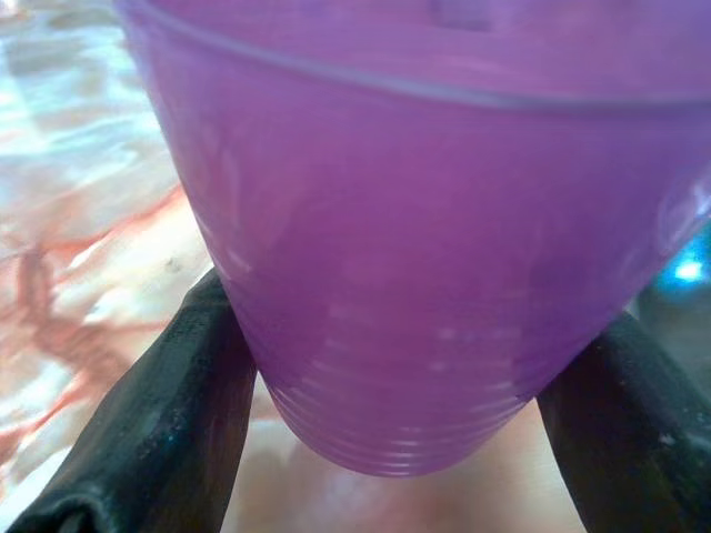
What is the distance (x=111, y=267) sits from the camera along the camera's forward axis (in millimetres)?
175

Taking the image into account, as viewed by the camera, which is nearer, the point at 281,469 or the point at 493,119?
the point at 493,119

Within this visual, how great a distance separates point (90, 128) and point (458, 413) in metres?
0.273

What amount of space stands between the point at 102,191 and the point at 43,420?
4.76 inches

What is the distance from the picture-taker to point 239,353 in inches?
2.78

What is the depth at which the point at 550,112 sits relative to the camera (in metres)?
0.060

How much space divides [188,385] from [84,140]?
0.795ft

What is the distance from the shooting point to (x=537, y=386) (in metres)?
0.074

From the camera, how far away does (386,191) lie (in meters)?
0.047

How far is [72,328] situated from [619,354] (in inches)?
6.29

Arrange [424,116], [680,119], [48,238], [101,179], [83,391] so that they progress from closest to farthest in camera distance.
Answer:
1. [424,116]
2. [680,119]
3. [83,391]
4. [48,238]
5. [101,179]

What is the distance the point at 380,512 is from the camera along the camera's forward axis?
107 millimetres

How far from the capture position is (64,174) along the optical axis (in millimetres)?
223

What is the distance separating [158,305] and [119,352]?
21 mm

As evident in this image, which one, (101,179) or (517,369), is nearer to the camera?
(517,369)

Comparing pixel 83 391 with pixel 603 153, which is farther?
pixel 83 391

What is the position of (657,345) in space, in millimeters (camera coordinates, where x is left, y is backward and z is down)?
(-43, -64, 12)

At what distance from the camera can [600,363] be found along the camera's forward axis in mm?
65

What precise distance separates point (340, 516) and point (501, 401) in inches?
2.36

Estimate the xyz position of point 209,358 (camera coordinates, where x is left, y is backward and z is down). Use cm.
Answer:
(2.1, -6.4, 1.4)

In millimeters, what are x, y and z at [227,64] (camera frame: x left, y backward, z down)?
(18, -64, -28)

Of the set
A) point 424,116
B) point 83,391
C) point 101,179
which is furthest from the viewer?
point 101,179

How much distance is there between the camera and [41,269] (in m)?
0.172
